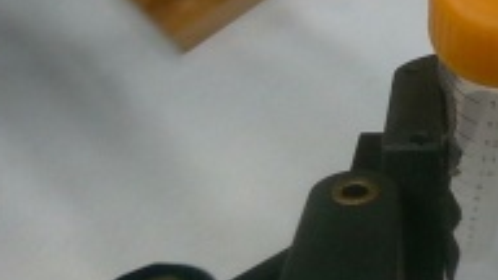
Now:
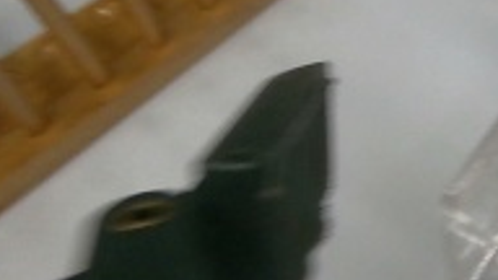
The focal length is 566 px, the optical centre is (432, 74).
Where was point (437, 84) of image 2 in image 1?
out of view
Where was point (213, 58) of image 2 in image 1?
out of view
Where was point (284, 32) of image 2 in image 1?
out of view
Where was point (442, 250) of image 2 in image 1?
out of view
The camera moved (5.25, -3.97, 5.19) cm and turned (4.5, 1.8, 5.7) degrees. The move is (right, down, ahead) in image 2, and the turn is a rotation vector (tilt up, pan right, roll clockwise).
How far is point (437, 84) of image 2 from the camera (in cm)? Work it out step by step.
In image 1: out of view, so can't triangulate
Depth by eye ≈ 26.2 cm
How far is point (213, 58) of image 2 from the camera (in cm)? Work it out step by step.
In image 1: out of view, so can't triangulate
Depth by eye ≈ 28.0 cm
